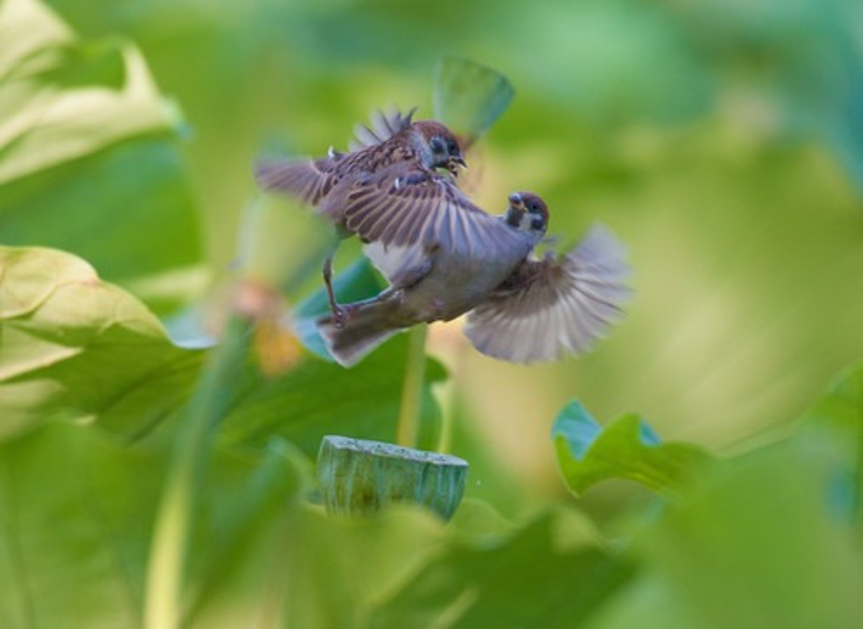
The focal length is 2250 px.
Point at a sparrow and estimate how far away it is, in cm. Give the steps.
Location: (474, 273)
Opposite edges: (348, 228), (624, 301)
Span in pixels = sqrt((624 - 348)^2 + (301 - 228)^2) = 285 px
Real span ≈ 16.4 cm
Distance from the camera = focal length * real span / span in pixels = 2250 * 16.4 / 285 = 129.5 cm
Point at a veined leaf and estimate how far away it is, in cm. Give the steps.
Location: (619, 451)
Opposite edges: (552, 437), (704, 463)
Span in pixels = sqrt((704 - 552)^2 + (463 - 437)^2) = 154 px
Real span ≈ 9.1 cm
Distance from the camera = focal length * real span / span in pixels = 2250 * 9.1 / 154 = 133.0 cm
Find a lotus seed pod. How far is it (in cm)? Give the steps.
Location: (386, 477)
Opposite edges: (318, 470), (465, 483)
Span in pixels = sqrt((465 - 318)^2 + (483 - 470)^2) = 148 px
Real span ≈ 7.8 cm
Distance from the camera = focal length * real span / span in pixels = 2250 * 7.8 / 148 = 118.6 cm
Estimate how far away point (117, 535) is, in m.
1.158
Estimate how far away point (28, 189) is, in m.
1.826
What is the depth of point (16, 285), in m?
1.344
